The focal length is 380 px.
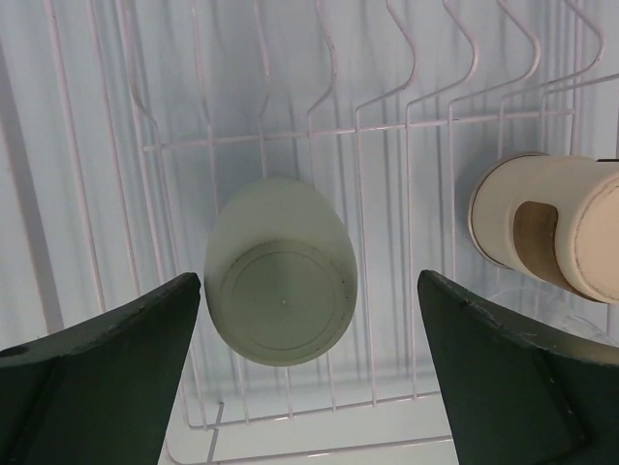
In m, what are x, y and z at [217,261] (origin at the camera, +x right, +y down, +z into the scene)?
(-0.034, 0.011, 0.139)

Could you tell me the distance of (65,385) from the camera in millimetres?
72

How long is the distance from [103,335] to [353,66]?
0.724 ft

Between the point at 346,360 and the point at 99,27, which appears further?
the point at 346,360

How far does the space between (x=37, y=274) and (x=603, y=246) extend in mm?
332

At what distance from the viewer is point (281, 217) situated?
0.142 meters

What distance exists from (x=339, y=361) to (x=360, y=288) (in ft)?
0.194

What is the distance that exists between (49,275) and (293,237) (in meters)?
0.217

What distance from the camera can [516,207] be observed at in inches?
7.68

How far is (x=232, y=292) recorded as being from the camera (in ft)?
0.438

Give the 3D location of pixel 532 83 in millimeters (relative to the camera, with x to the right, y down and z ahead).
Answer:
(151, -101, 254)

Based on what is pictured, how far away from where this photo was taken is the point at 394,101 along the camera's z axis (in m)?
0.251

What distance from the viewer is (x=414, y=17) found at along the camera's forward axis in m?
0.243

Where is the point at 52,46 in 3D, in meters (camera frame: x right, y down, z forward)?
(-0.160, -0.115, 0.235)

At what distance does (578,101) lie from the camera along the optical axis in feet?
0.841

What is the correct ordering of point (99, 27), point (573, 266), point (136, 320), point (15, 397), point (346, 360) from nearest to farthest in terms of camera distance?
point (15, 397) < point (136, 320) < point (573, 266) < point (99, 27) < point (346, 360)

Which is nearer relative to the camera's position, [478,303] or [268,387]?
[478,303]

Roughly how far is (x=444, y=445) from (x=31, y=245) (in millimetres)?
341

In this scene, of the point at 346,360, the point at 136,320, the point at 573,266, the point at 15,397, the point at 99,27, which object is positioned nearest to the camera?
the point at 15,397

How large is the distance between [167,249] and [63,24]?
0.153 meters

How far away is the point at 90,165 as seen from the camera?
0.249 meters

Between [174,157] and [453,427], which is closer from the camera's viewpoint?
[453,427]

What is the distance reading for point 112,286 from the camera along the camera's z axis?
0.263 meters
